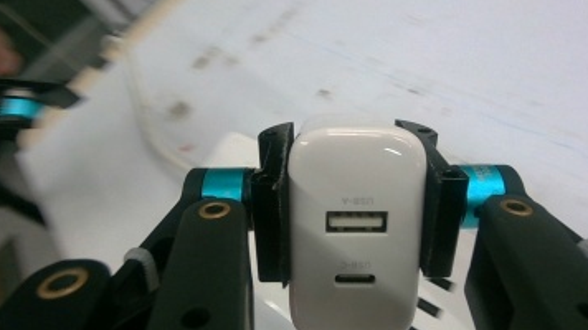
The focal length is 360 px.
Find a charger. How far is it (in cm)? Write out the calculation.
Pixel: (357, 159)
Edges: (291, 229), (420, 229)
Size in pixels = 420 - 291 = 129 px
True size ≈ 3.2 cm
Distance from the camera = focal length × true size / size in pixels = 360 × 3.2 / 129 = 8.9 cm
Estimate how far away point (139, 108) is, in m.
0.392
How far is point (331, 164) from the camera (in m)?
0.085
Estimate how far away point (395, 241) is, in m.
0.089
